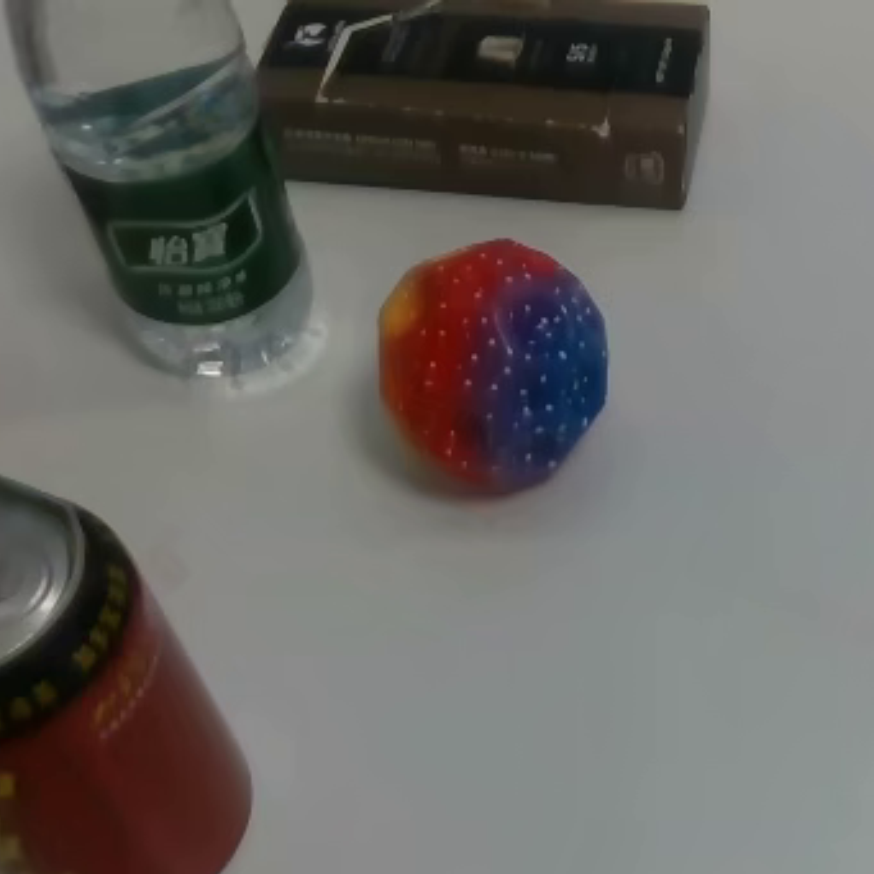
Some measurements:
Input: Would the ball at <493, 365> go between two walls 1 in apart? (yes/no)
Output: No
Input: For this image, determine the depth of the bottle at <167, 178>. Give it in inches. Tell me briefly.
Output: Roughly 17 in.
